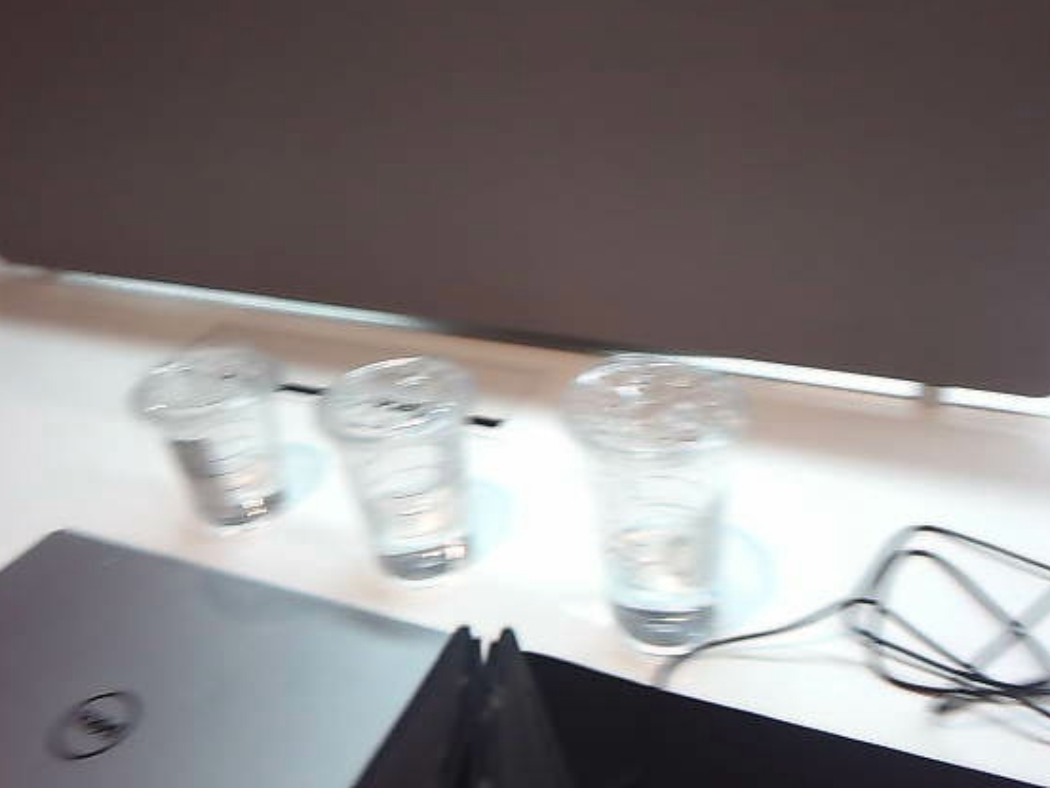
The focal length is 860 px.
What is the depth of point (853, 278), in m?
0.672
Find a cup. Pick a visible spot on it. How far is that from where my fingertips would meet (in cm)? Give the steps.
Where the fingertips would meet: pixel (489, 665), depth ≈ 9.6 cm
Cup: pixel (396, 412), depth ≈ 50.9 cm
Ahead = object depth - fingertip depth = 50.9 - 9.6 = 41.3 cm
Right of the fingertips ≈ -9.3 cm
Down from the fingertips ≈ 1.2 cm
Straight-line distance = √(ahead² + right² + down²) = √(41.3² + (-9.3)² + 1.2²) = 42.4 cm
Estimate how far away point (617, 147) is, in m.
0.691
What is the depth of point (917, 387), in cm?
72.8
